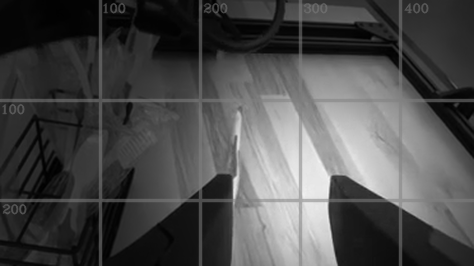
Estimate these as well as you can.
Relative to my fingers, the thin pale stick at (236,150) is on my left.
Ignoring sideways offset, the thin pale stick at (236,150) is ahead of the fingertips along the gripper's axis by 0.345 m.
